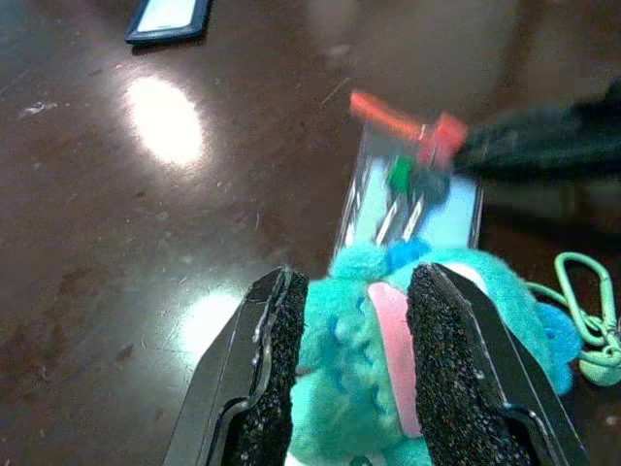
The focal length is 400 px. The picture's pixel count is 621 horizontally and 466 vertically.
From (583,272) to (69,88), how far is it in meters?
0.395

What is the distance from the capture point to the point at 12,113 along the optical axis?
32.9 cm

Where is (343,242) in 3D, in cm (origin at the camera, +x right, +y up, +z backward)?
(1.4, -0.5, -19.6)

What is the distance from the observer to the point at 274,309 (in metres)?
0.086

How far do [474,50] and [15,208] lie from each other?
0.324 m

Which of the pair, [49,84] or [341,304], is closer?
[341,304]

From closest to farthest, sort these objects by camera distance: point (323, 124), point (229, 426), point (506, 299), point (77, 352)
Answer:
point (229, 426), point (506, 299), point (77, 352), point (323, 124)

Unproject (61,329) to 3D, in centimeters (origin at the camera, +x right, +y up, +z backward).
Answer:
(-12.0, -4.6, -18.6)

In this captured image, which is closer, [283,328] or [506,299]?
[283,328]

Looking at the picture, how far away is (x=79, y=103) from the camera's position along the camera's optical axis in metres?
0.320

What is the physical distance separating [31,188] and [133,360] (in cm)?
16.1

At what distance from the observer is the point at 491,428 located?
0.067 m

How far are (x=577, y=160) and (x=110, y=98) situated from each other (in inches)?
12.75

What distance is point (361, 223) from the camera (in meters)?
0.201

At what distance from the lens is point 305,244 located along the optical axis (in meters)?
0.198

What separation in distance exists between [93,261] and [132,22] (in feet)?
0.885

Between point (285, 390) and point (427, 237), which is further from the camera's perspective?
point (427, 237)

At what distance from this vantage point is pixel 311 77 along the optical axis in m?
0.290

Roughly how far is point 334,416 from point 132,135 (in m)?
0.244

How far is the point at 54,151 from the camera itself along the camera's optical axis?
281 mm

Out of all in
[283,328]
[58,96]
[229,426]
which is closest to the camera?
[229,426]

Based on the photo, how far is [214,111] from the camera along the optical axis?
282 millimetres

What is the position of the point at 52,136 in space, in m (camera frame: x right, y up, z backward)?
(-0.197, 0.072, -0.295)
